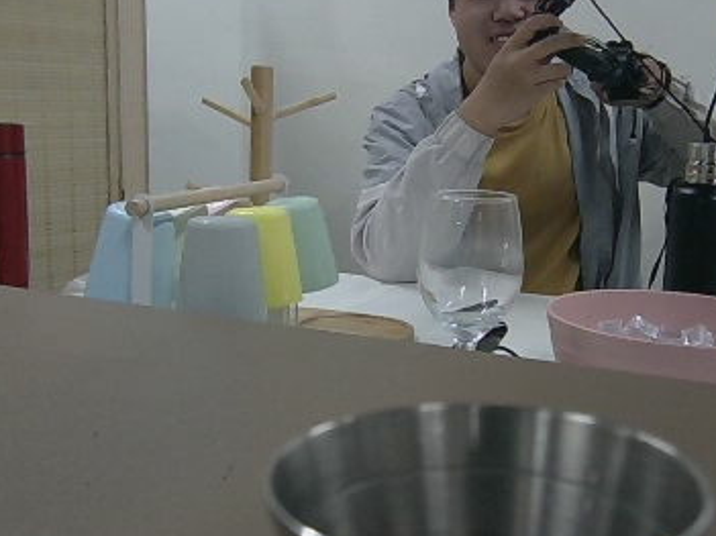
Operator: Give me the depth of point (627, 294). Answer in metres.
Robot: 0.839 metres from the camera.
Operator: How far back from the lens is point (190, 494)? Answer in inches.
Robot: Its depth is about 15.2 inches.
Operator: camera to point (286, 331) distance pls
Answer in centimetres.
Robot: 64.2 centimetres from the camera.
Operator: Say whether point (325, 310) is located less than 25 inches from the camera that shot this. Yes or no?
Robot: no
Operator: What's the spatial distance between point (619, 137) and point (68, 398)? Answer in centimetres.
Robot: ~104.2 centimetres
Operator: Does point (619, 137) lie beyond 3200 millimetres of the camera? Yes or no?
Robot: no
